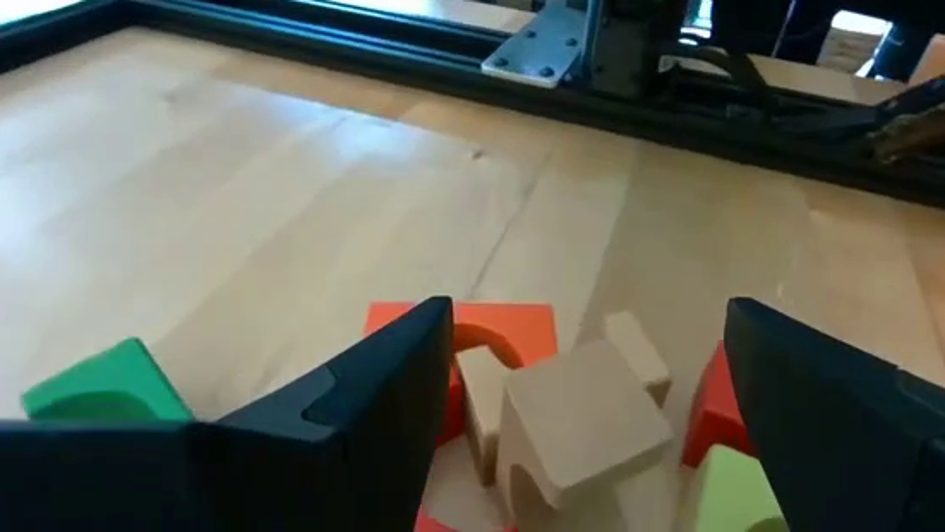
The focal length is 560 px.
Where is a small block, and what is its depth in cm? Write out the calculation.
Position in the image: (652, 368)
Edges: (611, 314), (668, 390)
Apparent span = sqrt((668 - 611)^2 + (390 - 314)^2) = 95 px
Actual span: about 3.0 cm
Distance from the camera = focal length * actual span / apparent span = 560 * 3.0 / 95 = 17.7 cm
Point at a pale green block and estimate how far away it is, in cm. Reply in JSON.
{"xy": [729, 500], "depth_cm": 13.9}
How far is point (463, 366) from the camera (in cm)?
16.4
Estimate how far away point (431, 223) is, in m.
0.26
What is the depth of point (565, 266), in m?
0.24
